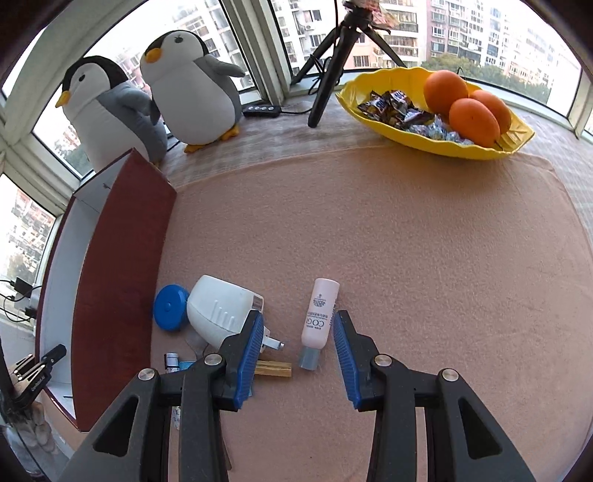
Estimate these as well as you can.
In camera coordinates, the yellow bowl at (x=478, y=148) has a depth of 16 centimeters.
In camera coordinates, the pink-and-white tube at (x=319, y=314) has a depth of 17 centimeters.
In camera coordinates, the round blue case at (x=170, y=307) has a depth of 21 centimeters.
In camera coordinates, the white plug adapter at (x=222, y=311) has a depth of 15 centimeters.
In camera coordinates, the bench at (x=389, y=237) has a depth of 20 centimeters.
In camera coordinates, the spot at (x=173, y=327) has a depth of 20 centimeters.
